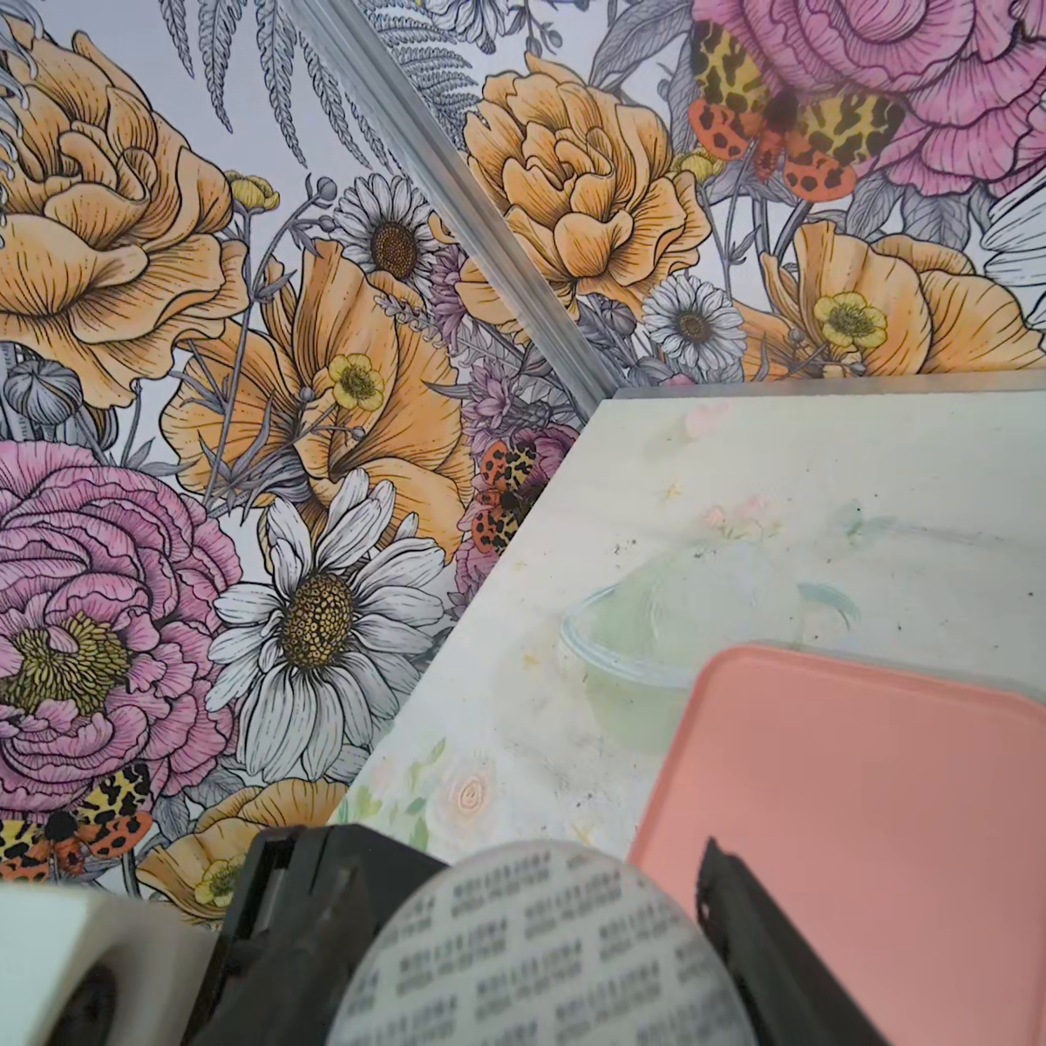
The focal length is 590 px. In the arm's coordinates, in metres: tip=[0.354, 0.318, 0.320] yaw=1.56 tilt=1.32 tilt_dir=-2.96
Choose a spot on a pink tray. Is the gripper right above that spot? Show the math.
Pink tray: at (888, 790)
Going straight down, the gripper lands at: (542, 881)
Offset right in the image ≈ 0.021 m
Offset up in the image ≈ 0.122 m
Image right, in the arm's axes = (cos(yaw), sin(yaw)) = (cos(1.56), sin(1.56)) = (0.011, 1.000)
Image up, in the arm's axes = (-sin(yaw), cos(yaw)) = (-1.000, 0.011)
Move = offset right * image right + offset up * image up = 0.021 * (0.011, 1.000) + 0.122 * (-1.000, 0.011) = (-0.122, 0.022) m
New position = tip + move = (0.354, 0.318) + (-0.122, 0.022) = (0.232, 0.340) m
Distance to move = sqrt((-0.122)^2 + 0.022^2) = 0.124 m
Lined up (within 0.02 m)? 0.124 >= 0.02, so no
